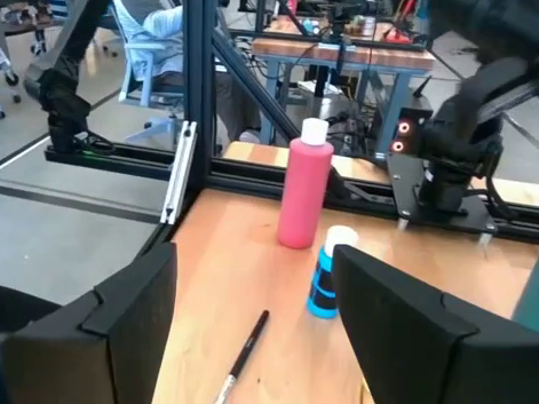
Do we move right or left to line up with the pink bottle at [303, 195]? Use a full sentence. -> The side of the gripper that the pink bottle at [303, 195] is on is the right.
Approach-axis distance from fingertips to the loose brush at [242, 350], please. Give it in mm. Use a full sentence. -> The approach-axis offset between the TCP and the loose brush at [242, 350] is 180 mm.
Along the approach direction, how far must the gripper still advance to reach the pink bottle at [303, 195] (mm)? Use a full sentence. -> The gripper's remaining advance to be level with the pink bottle at [303, 195] is 312 mm.
My hand camera: how far up or down to the loose brush at [242, 350] from my aim (mm)? Use a full sentence. -> According to the wrist camera, the loose brush at [242, 350] sits relative to the claw's center line at 203 mm down.
